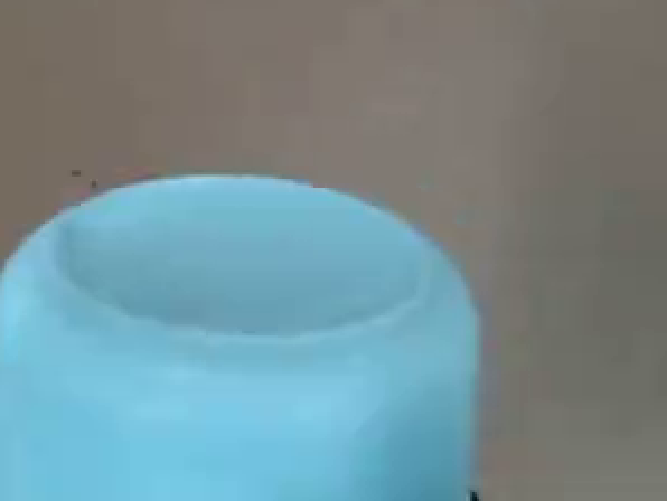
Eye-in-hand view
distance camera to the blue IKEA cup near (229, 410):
4 inches
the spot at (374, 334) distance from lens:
4 inches
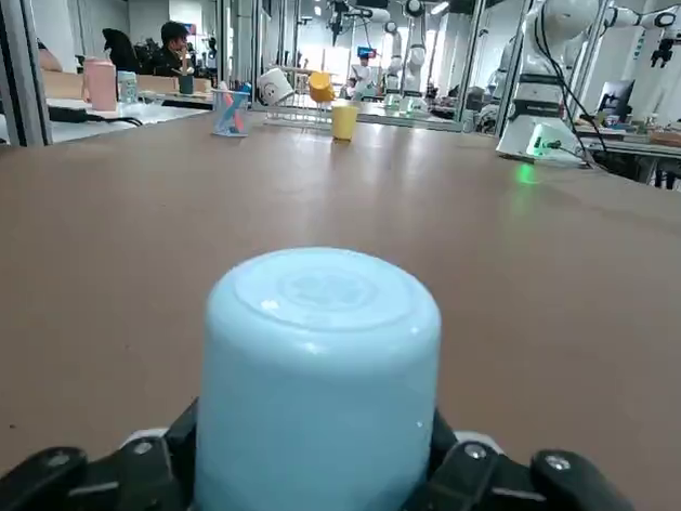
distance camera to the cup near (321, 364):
3 inches
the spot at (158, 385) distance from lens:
7 inches
